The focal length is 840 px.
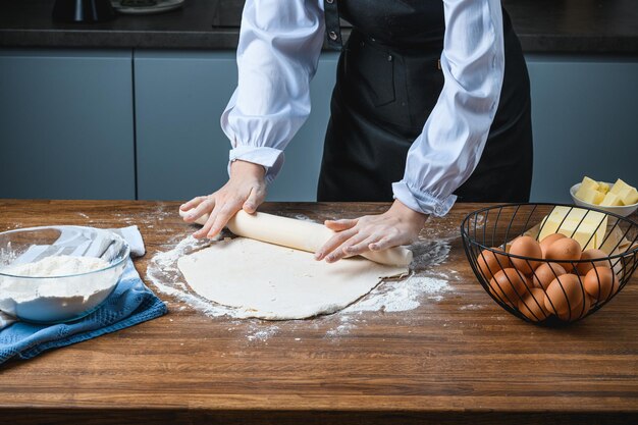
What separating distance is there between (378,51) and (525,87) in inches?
13.0

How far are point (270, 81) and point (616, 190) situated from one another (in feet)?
2.12

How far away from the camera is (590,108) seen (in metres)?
2.50

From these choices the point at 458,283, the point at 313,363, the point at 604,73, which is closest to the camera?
the point at 313,363

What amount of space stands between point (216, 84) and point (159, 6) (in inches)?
13.7

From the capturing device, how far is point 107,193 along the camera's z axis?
8.44 ft

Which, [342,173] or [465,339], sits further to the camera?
[342,173]

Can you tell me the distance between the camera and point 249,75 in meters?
1.55

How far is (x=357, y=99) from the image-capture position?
1747 millimetres

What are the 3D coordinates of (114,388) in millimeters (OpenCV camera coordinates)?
(-229, 197, 936)

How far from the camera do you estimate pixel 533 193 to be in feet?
8.54

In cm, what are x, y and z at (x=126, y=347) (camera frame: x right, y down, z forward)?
(-24, 17, 103)

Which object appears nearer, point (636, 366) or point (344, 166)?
point (636, 366)

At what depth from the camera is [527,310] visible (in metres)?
1.07

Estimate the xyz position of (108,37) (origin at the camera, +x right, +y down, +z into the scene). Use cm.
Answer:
(-60, -50, 237)

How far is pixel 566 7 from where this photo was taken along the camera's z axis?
9.17ft

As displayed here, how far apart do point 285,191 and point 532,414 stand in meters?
1.74

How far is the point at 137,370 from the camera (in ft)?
3.19

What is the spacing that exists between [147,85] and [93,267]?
1.40 metres

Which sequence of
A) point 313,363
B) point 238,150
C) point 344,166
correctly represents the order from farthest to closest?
1. point 344,166
2. point 238,150
3. point 313,363

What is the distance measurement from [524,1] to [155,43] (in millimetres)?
1289

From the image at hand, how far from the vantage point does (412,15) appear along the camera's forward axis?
154 cm

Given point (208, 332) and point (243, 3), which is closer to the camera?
point (208, 332)
